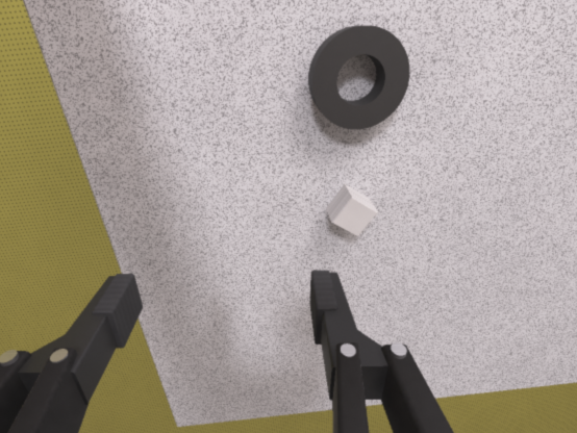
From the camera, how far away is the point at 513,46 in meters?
0.240

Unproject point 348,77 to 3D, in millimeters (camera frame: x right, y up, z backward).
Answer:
(42, 98, -240)

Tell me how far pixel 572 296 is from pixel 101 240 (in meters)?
1.421

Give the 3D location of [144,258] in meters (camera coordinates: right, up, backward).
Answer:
(-0.126, -0.036, -0.298)

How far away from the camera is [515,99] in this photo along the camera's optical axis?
0.259 meters

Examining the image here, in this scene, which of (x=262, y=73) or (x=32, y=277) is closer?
(x=262, y=73)

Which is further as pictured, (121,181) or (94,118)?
(121,181)

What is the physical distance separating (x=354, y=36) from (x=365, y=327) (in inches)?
10.77

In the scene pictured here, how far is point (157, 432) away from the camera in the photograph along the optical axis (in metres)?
1.962

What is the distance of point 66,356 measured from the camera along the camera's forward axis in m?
0.101

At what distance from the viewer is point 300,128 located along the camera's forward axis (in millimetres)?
255

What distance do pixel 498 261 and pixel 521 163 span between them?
0.099 metres

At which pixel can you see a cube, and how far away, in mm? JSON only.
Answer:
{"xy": [351, 210], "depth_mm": 263}

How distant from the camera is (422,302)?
1.151 ft

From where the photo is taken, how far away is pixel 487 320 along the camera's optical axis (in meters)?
0.371

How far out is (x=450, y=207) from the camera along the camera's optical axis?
300 mm

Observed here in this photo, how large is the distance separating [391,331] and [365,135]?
0.216m

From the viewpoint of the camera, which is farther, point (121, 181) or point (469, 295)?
point (469, 295)
